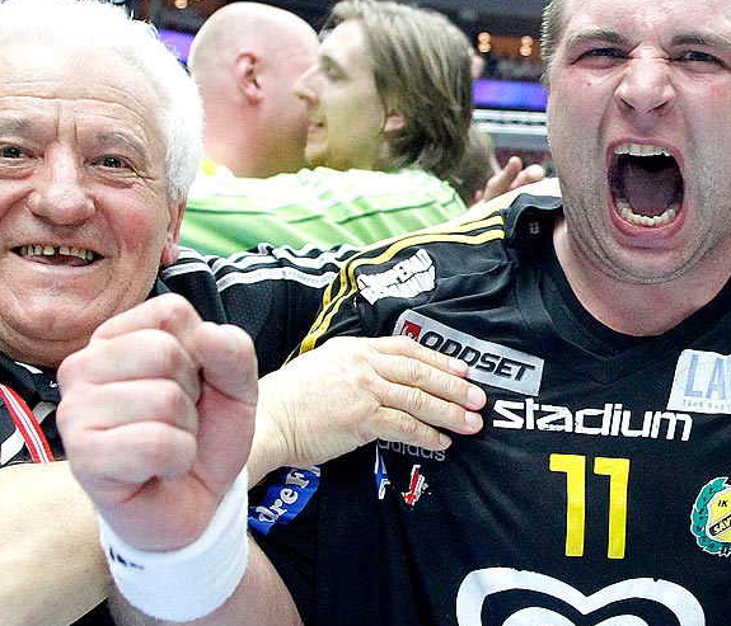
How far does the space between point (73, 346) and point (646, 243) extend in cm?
80

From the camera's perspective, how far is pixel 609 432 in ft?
4.89

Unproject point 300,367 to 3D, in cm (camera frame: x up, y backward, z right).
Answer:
(-7, -142, -8)

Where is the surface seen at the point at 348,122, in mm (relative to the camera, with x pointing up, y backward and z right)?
(494, -2890, -41)

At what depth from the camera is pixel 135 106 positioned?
155 centimetres

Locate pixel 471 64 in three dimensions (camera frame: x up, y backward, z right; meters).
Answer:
(0.68, -3.04, 0.29)

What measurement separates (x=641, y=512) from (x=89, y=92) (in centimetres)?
95

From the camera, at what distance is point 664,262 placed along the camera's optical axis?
148 cm

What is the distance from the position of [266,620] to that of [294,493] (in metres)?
0.19

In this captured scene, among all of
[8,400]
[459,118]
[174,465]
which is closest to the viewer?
[174,465]

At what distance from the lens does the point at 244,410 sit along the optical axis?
107 cm

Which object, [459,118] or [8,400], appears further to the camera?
[459,118]

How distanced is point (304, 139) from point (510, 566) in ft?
6.19

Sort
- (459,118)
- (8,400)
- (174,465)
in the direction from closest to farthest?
(174,465), (8,400), (459,118)

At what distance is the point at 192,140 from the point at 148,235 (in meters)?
0.20

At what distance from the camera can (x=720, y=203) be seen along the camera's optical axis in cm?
149

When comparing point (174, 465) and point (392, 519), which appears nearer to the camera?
point (174, 465)

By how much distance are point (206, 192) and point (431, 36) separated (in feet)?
2.84

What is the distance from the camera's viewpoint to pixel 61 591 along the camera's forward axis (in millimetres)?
1165

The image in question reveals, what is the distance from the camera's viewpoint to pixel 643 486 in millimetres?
1474

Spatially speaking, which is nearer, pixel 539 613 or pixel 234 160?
pixel 539 613

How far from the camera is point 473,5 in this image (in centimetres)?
3361

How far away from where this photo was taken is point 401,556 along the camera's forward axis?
150cm
